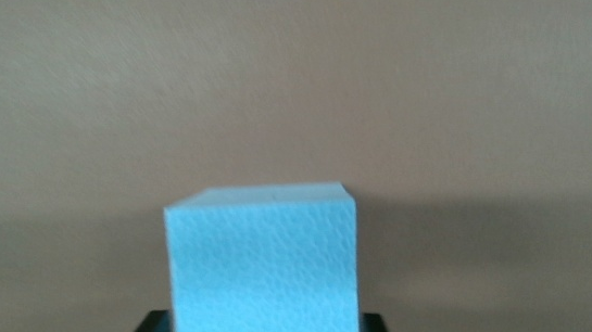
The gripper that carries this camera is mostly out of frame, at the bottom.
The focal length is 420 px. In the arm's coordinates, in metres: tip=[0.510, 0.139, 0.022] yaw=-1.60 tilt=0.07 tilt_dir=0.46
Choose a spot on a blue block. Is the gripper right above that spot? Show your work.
Blue block: at (263, 284)
Spot straight below the gripper: (268, 330)
Gap right in the image ≈ 0.003 m
Gap up in the image ≈ 0.030 m
Image right, in the arm's axes = (cos(yaw), sin(yaw)) = (cos(-1.60), sin(-1.60)) = (-0.029, -1.000)
Image up, in the arm's axes = (-sin(yaw), cos(yaw)) = (1.000, -0.029)
Move = gap right * image right + gap up * image up = 0.003 * (-0.029, -1.000) + 0.030 * (1.000, -0.029) = (0.030, -0.004) m
Target = tip + move = (0.510, 0.139) + (0.030, -0.004) = (0.540, 0.135) m
Length of the move = sqrt(0.030^2 + (-0.004)^2) = 0.030 m
Lined up (within 0.02 m)? 0.030 >= 0.02, so no
